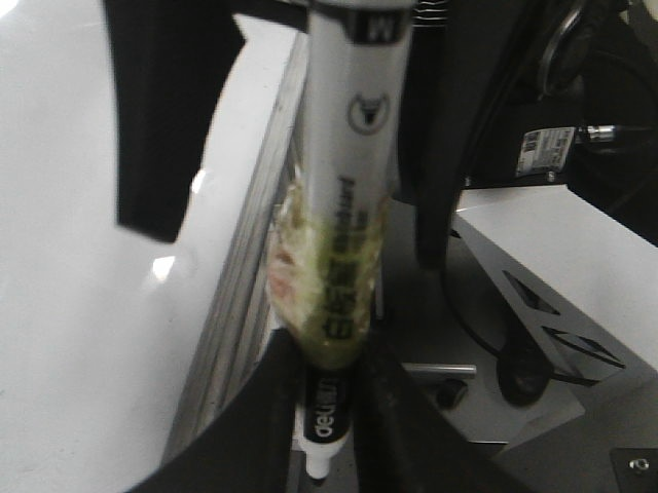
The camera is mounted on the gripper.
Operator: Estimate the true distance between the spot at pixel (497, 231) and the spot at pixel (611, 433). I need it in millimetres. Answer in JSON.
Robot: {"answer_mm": 216}
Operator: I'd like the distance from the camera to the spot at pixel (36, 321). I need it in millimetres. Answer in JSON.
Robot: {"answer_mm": 214}
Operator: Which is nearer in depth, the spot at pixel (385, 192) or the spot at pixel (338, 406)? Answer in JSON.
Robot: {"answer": "spot at pixel (385, 192)"}
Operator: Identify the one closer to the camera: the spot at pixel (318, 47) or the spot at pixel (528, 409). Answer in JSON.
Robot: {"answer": "spot at pixel (318, 47)"}
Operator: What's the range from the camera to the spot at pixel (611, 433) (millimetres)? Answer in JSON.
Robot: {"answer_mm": 464}
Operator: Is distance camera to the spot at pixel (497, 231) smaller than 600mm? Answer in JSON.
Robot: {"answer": true}
